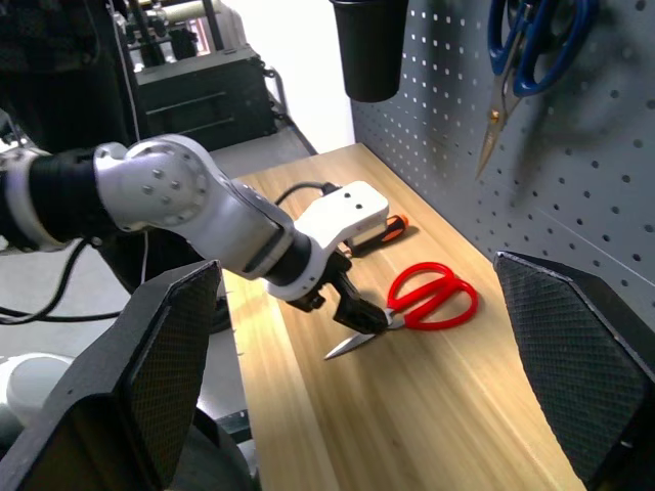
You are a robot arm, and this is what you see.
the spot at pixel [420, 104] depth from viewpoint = 49 centimetres
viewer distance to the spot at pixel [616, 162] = 25 centimetres
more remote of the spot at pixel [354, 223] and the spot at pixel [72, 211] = The spot at pixel [354, 223]
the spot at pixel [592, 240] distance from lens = 30 centimetres
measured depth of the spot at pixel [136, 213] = 26 centimetres
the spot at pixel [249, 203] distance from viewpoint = 28 centimetres
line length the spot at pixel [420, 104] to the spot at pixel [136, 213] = 36 centimetres
